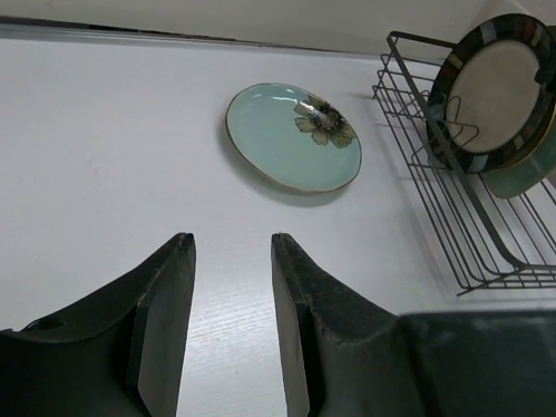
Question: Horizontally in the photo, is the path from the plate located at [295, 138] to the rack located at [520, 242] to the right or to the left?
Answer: right

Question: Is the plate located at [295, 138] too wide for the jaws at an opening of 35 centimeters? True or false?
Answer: false

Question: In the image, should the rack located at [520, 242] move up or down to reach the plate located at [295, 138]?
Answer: up

